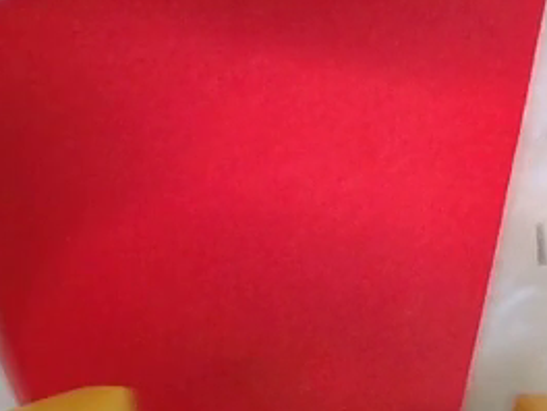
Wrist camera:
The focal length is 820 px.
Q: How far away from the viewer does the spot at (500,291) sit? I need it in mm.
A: Roughly 163 mm from the viewpoint.
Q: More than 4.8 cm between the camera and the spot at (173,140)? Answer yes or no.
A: yes
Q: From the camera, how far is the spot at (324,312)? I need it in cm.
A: I'd estimate 14.7 cm.
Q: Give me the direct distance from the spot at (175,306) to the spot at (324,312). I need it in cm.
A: Estimated: 2.7 cm.
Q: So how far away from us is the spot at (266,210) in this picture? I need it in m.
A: The depth is 0.131 m.
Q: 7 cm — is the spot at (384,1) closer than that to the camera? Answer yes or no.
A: no
